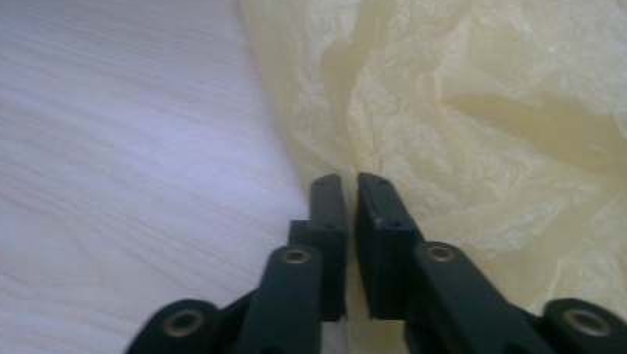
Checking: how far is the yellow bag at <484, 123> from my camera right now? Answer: I'd say 119 mm.
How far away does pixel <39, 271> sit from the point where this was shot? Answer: Somewhere near 115 mm.
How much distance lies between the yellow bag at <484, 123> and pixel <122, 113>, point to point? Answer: 142 mm or so.
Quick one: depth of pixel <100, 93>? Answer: Roughly 143 mm from the viewpoint.
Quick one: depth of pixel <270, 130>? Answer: About 127 mm.
